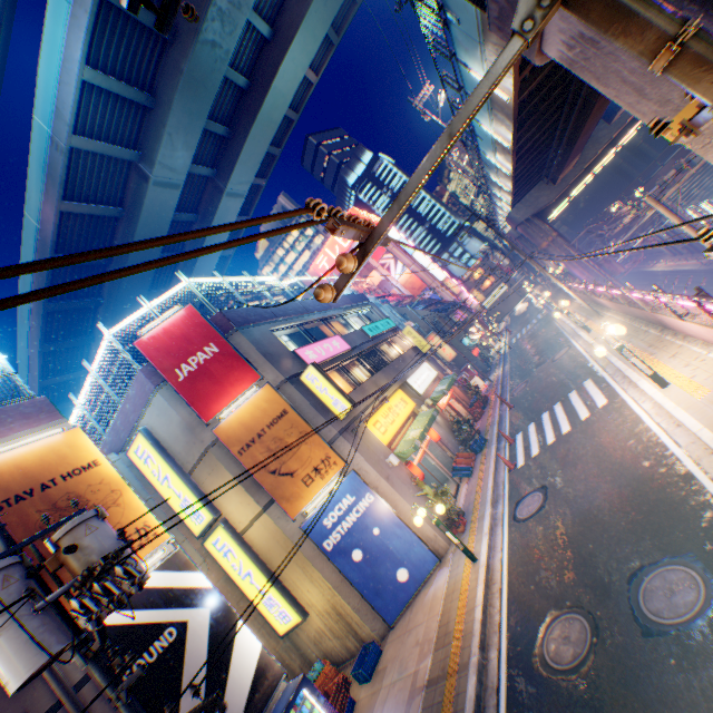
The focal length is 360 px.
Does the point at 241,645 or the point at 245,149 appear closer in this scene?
the point at 241,645

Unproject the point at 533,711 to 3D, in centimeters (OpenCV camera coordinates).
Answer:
(305, 612, 615)

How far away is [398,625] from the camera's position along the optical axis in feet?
38.0

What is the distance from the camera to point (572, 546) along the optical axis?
843 cm

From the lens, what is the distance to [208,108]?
19328mm

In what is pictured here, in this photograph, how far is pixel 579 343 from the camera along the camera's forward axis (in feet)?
65.6

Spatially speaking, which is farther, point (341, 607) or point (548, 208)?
point (548, 208)

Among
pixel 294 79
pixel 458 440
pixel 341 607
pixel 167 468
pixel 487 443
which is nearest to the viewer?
pixel 341 607

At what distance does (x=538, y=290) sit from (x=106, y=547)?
2604 inches

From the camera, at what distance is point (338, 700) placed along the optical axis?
9.84m

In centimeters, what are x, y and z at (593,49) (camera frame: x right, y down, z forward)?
(403, -522, 607)

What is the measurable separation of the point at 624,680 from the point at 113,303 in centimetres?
2981

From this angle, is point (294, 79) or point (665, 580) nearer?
point (665, 580)

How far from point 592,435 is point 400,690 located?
9141 mm

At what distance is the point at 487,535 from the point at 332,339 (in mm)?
11605

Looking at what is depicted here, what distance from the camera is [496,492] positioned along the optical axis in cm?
1383

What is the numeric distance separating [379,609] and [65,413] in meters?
33.3

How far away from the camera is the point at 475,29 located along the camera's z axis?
32.8 feet

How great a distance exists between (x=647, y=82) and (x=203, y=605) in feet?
47.2

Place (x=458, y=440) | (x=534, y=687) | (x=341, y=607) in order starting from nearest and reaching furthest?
(x=534, y=687)
(x=341, y=607)
(x=458, y=440)

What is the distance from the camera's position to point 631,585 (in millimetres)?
6492

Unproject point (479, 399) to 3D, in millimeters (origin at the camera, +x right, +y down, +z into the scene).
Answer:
(9199, 3205, 26641)

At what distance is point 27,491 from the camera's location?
8.73m
